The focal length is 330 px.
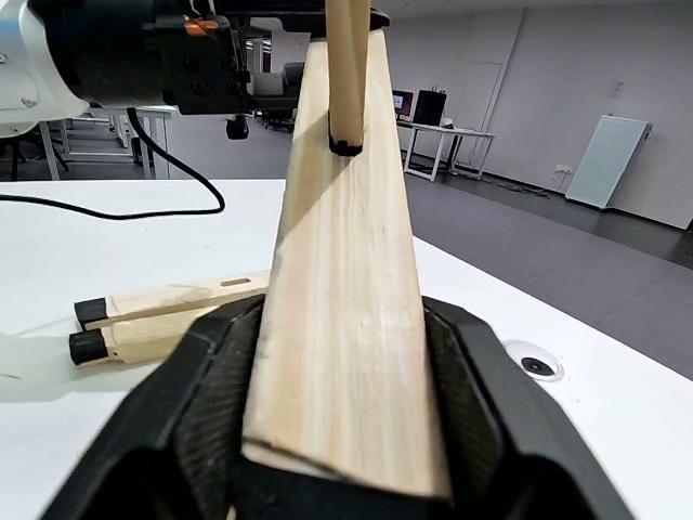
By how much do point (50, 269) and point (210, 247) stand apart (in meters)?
0.161

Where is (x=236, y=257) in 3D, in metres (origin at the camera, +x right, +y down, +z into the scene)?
(-0.138, -0.028, 0.418)

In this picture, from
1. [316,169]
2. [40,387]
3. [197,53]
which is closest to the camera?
[316,169]

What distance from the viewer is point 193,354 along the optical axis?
0.061 m

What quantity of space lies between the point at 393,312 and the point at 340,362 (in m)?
0.018

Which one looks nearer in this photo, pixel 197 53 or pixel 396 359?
pixel 396 359

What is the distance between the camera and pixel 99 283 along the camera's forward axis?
332 millimetres

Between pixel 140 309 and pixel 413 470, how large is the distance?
27.8 cm

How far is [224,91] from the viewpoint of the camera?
6.02 inches

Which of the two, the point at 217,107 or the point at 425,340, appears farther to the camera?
the point at 217,107

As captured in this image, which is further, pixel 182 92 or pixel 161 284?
pixel 161 284

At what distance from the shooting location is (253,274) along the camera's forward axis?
1.145 ft

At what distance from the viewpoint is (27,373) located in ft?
0.743

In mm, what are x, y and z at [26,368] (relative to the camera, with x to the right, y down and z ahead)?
(-225, 63, 230)

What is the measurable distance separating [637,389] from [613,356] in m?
0.046

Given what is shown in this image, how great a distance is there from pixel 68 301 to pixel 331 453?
344 mm

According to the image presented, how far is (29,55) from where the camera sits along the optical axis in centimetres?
14.5

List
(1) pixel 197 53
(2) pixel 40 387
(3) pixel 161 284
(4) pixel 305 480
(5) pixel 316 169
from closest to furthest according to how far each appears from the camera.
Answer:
(4) pixel 305 480, (5) pixel 316 169, (1) pixel 197 53, (2) pixel 40 387, (3) pixel 161 284

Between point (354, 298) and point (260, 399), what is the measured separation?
31 millimetres

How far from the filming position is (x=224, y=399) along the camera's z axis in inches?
2.49

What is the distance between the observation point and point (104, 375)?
23.5 cm

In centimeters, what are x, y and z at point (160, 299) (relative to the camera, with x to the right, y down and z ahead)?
(-16.1, 1.8, 28.9)

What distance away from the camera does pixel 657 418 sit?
275 millimetres
